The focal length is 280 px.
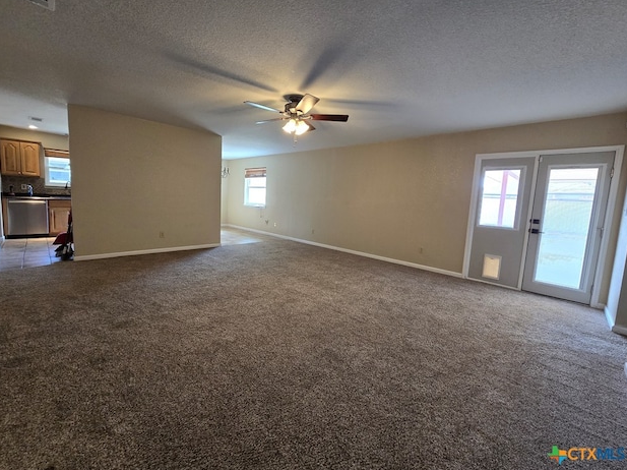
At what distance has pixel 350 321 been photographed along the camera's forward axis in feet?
9.47

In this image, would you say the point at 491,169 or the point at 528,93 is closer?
the point at 528,93

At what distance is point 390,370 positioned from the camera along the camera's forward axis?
6.84 feet

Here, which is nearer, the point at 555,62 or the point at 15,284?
the point at 555,62

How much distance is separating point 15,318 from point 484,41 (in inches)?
181

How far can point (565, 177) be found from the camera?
3.80 meters

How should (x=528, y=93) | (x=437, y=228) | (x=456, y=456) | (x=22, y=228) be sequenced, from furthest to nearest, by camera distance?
1. (x=22, y=228)
2. (x=437, y=228)
3. (x=528, y=93)
4. (x=456, y=456)

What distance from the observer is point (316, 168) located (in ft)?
23.2

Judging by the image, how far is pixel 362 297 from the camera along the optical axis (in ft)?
11.8

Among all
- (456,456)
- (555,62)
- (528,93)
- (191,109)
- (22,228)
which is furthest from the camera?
(22,228)

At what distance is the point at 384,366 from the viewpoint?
2.13 meters

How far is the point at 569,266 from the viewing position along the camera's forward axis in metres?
3.81

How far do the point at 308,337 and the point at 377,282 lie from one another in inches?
80.4

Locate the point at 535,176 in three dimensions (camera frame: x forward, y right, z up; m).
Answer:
(4.00, 3.13, 0.83)

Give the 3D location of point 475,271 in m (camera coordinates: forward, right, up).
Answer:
(4.65, 2.65, -0.59)

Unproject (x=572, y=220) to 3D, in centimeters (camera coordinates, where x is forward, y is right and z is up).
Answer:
(376, 344, 20)

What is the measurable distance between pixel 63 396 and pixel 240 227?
26.4 ft

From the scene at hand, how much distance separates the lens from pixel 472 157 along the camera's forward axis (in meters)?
4.59

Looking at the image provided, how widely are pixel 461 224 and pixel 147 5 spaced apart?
4.78 metres

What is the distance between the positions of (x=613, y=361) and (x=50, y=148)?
1043 centimetres

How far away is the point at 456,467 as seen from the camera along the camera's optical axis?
4.41 ft

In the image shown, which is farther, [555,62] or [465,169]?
[465,169]

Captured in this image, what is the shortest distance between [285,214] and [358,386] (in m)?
6.39
